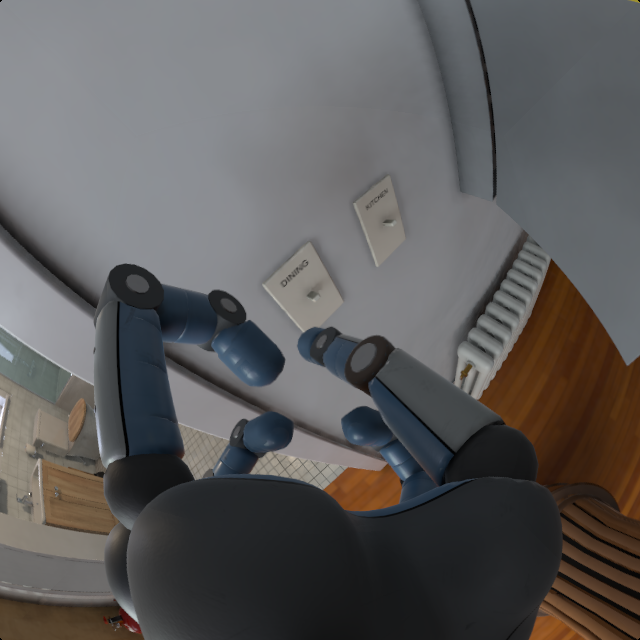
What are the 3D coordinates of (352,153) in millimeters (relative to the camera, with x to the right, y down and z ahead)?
(36, -182, 258)

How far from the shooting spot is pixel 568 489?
579 mm

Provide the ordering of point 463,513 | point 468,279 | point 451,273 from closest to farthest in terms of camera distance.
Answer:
point 463,513 → point 451,273 → point 468,279

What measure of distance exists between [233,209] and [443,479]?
236mm

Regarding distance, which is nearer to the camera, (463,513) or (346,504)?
(463,513)

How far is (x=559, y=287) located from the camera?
124.7 cm

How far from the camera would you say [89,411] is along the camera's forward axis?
1.902 metres

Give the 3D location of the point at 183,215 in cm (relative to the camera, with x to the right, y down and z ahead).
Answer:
(-11.1, -8.5, 19.1)

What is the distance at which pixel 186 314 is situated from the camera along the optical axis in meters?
0.089

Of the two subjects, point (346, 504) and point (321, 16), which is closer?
point (321, 16)

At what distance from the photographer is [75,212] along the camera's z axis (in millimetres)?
131

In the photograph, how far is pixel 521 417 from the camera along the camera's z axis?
103.3 cm

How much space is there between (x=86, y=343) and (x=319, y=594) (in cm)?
24.3

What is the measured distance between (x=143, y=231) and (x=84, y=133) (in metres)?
0.096

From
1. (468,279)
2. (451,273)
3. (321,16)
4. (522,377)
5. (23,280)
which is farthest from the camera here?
(522,377)

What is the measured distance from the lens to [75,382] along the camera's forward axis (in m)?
2.153

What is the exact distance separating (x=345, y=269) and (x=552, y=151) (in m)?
0.314

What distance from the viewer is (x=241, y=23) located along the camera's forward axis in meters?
0.118

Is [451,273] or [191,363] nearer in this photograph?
[191,363]

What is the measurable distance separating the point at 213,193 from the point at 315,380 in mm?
317

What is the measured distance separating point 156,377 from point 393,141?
1.150 feet

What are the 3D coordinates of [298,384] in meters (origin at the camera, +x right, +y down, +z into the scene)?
(-0.033, 0.098, 0.404)

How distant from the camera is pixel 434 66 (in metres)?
0.244
